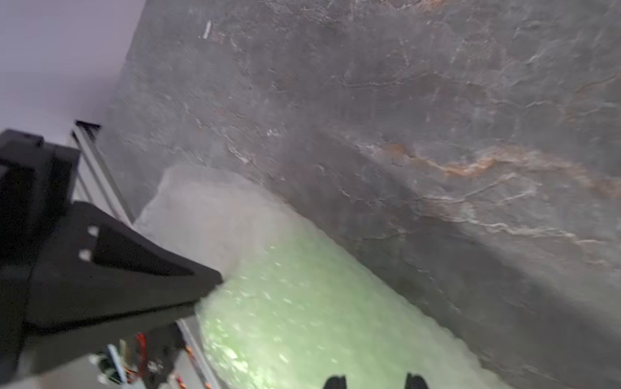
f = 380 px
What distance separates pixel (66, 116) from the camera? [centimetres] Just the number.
60.6
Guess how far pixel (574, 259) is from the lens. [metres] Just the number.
0.178
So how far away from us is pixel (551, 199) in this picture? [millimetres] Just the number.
188
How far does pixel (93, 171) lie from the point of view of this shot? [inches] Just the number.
22.9
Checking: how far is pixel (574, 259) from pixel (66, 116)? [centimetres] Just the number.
65.6
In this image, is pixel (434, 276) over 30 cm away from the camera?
no
